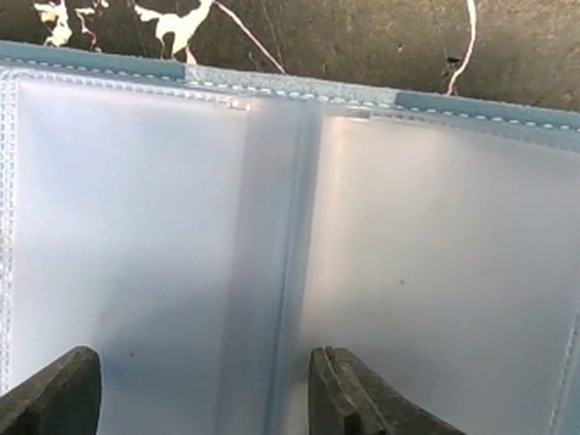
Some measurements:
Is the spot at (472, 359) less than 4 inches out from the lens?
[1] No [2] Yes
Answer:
[1]
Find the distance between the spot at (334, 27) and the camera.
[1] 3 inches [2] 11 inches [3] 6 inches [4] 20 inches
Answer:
[3]
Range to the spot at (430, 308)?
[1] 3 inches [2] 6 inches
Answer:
[2]
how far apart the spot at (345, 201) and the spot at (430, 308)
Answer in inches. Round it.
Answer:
1 inch.
